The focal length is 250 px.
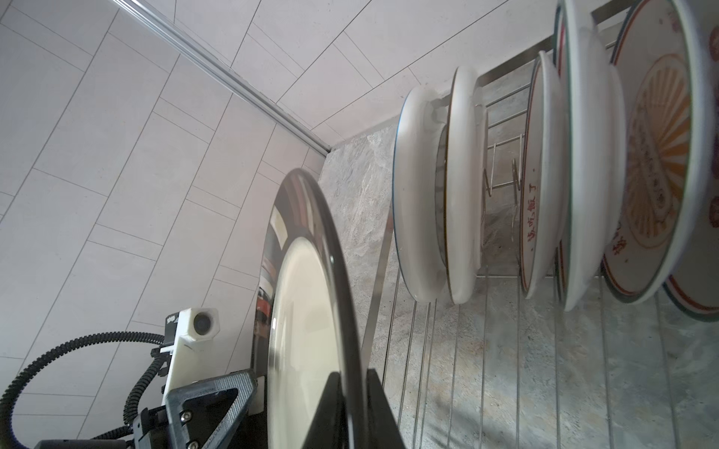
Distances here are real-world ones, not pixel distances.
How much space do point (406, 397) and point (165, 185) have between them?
0.68 m

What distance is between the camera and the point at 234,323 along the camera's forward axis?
0.72 metres

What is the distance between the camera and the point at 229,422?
18.5cm

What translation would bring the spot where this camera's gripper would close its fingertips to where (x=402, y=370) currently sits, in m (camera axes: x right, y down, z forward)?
(0.079, 0.116, 0.256)

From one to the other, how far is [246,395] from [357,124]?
66.4 cm

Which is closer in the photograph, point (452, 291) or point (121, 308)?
point (452, 291)

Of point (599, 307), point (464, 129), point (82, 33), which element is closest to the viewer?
point (464, 129)

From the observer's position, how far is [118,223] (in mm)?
572

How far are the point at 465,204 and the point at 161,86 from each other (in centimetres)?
76.0

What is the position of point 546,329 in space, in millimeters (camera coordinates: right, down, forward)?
(199, 81, 249)

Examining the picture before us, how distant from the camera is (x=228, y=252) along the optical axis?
2.313ft

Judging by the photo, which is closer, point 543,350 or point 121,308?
point 543,350

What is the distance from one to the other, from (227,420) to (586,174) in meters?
0.26

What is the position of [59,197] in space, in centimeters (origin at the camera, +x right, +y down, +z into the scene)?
(-59.0, -8.9, 51.9)

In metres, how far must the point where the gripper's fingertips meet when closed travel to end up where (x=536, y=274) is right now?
0.15

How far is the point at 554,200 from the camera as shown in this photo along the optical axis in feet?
0.46

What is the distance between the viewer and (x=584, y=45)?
0.12 meters

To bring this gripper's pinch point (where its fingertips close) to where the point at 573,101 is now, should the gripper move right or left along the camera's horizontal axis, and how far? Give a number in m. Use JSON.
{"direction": "right", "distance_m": 0.102}

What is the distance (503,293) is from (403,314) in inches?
5.43

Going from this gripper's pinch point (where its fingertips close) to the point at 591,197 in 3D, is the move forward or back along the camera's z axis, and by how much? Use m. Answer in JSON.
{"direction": "forward", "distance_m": 0.021}

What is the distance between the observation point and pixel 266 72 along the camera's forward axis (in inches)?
24.79

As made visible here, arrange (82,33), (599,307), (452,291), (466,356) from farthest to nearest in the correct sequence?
(82,33) > (466,356) > (599,307) > (452,291)

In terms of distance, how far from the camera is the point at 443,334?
325 millimetres

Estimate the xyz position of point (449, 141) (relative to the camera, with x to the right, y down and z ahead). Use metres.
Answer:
(0.066, -0.060, 0.161)

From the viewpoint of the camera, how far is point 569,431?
0.704 ft

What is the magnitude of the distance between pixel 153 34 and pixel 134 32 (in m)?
0.04
